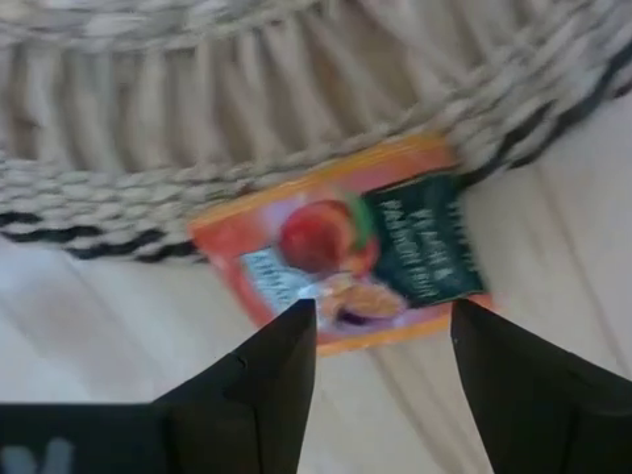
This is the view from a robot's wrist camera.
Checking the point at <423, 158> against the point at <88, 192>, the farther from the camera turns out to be the point at <88, 192>.
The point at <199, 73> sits 11.6 cm from the camera.
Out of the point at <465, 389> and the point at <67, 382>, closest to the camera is the point at <465, 389>.
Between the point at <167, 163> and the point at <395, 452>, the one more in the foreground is the point at <167, 163>.
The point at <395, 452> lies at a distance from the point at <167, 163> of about 12.6 cm.
